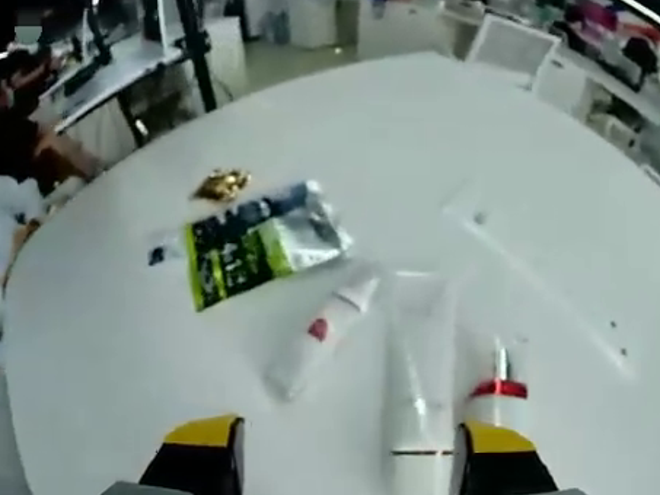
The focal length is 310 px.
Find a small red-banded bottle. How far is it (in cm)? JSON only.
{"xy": [497, 380], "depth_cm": 18.7}
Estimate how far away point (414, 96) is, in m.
0.491
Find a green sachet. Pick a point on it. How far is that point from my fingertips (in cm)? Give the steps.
Where the fingertips would meet: at (364, 408), depth ≈ 12.8 cm
Green sachet: at (252, 246), depth ≈ 29.1 cm
Ahead = object depth - fingertip depth = 29.1 - 12.8 = 16.3 cm
Right of the fingertips ≈ -9.5 cm
Down from the fingertips ≈ -9.0 cm
Straight-line distance = sqrt(ahead^2 + right^2 + down^2) = sqrt(16.3^2 + (-9.5)^2 + (-9.0)^2) = 20.9 cm
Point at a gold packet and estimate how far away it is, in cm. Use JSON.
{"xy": [222, 182], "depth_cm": 35.2}
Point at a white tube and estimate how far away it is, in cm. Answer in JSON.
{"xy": [417, 383], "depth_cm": 21.7}
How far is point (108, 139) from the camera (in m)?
1.169
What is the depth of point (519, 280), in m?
0.269
